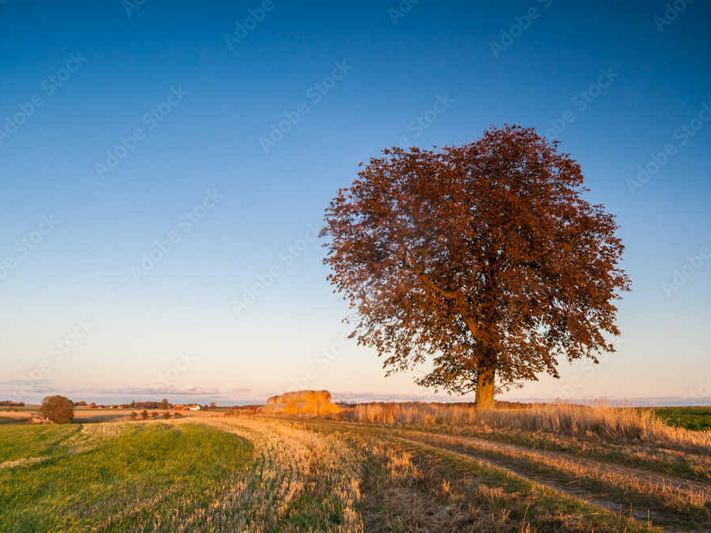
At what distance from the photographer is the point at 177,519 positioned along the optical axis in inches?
233

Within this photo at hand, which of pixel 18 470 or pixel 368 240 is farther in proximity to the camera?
pixel 368 240

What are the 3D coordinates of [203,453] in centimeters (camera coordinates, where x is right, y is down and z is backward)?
(-413, 510, -1141)

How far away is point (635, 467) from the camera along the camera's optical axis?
30.1 feet

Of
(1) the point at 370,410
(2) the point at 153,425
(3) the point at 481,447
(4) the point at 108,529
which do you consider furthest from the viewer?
(1) the point at 370,410

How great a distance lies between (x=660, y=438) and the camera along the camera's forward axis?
11.9m

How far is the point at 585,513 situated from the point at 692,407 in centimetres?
2261

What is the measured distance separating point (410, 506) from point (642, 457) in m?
6.56

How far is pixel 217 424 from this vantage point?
939 inches

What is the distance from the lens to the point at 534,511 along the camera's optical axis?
5657 millimetres

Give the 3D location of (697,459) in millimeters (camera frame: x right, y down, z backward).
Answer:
(7273, 4118, -8998)

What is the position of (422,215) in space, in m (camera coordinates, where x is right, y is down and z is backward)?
(3.71, -2.83, -23.17)

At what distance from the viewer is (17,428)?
19375 mm

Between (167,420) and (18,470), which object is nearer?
(18,470)

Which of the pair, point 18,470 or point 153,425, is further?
point 153,425

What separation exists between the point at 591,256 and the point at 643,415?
10606 mm

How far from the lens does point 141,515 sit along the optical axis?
20.0ft

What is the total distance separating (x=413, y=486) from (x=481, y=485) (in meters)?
1.37

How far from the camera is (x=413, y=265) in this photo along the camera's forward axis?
77.4 ft

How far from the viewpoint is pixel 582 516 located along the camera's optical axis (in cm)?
531

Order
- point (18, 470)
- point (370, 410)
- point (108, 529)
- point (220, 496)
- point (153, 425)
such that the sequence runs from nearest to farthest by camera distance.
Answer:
point (108, 529), point (220, 496), point (18, 470), point (153, 425), point (370, 410)

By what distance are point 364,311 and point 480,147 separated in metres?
12.2

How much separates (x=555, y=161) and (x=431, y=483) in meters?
22.4
